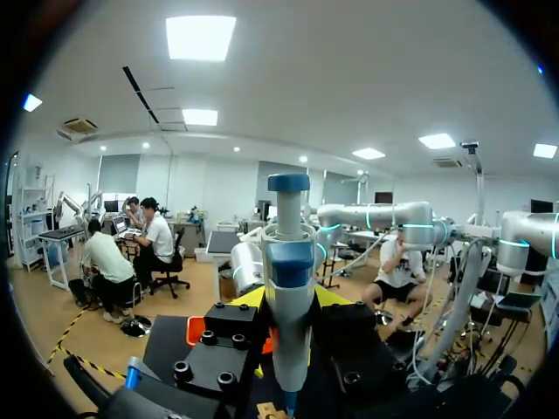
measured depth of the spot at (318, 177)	20 ft
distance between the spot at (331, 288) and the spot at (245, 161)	14 ft
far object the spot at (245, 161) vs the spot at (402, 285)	The spot at (245, 161)
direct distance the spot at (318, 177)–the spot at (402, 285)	17 ft
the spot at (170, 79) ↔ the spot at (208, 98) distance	2 ft
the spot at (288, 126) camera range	10 ft
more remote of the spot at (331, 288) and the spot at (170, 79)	The spot at (331, 288)
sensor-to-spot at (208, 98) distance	6 ft
